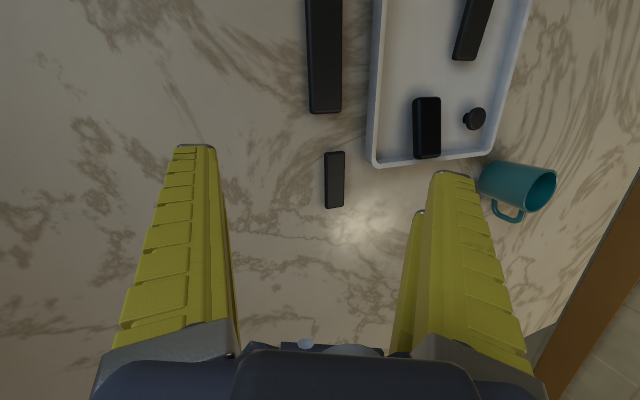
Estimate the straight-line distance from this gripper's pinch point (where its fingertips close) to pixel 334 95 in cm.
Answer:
20.2

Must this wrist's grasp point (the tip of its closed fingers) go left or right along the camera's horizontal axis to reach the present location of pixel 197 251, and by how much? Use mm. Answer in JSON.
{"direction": "left", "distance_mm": 40}

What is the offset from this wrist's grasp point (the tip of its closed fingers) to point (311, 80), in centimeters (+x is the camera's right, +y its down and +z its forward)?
(-1.3, -13.8, 14.2)

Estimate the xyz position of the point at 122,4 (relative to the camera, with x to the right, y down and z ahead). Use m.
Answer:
(-0.184, -0.182, 0.220)

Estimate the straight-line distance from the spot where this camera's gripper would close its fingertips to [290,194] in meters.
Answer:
0.208

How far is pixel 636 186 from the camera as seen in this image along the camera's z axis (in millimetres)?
808

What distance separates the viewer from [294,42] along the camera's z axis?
10.97 inches

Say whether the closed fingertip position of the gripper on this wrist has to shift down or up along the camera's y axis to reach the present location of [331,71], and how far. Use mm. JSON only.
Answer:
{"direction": "up", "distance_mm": 151}

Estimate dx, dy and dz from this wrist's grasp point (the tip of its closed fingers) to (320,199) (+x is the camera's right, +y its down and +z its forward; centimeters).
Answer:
(-0.2, 0.7, 22.4)

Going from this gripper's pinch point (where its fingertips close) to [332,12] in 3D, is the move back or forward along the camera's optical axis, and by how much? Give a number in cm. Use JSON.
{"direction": "forward", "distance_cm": 12.1}

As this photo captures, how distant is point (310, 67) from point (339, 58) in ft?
0.126

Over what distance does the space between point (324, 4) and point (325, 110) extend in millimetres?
110

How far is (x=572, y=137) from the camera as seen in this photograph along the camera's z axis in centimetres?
52.9

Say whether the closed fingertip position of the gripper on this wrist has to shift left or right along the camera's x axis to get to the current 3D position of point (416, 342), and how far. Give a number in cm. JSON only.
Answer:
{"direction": "right", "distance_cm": 2.5}

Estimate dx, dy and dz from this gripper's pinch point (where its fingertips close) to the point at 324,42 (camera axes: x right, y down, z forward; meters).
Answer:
(0.003, -0.177, 0.130)

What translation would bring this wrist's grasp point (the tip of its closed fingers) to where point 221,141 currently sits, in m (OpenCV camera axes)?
(-0.124, -0.065, 0.145)

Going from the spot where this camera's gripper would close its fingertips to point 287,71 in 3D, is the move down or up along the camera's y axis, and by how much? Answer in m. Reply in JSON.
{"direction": "up", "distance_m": 0.149}

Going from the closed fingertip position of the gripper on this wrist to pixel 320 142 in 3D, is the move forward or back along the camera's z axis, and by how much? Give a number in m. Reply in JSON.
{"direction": "forward", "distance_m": 0.189}

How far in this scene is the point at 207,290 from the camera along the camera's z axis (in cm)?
6.3

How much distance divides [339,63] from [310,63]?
3.7 cm
